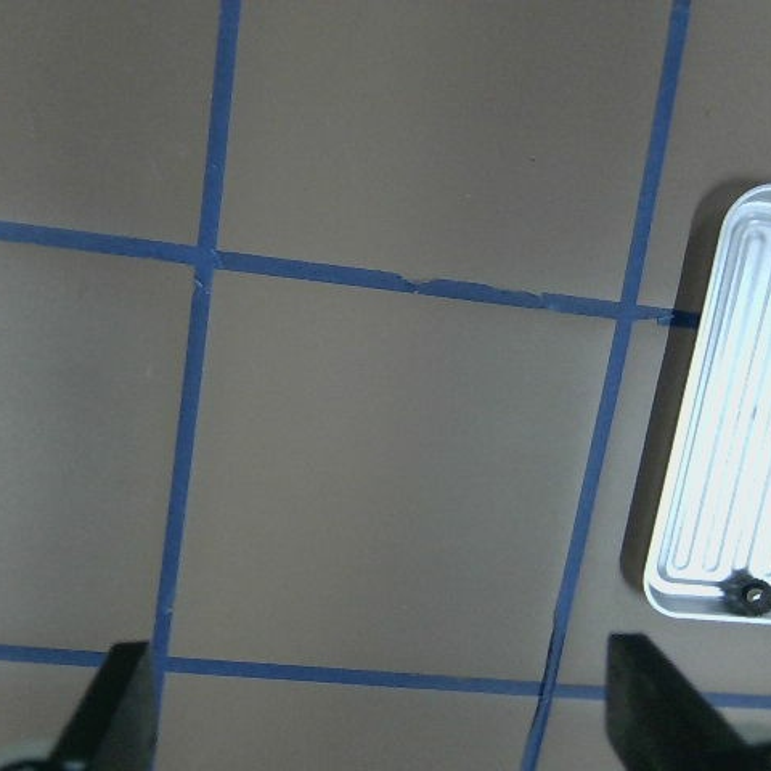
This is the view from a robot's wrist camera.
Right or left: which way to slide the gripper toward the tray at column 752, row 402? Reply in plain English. Should be right.
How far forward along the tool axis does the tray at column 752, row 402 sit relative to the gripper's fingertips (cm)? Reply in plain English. 29.1 cm or so.
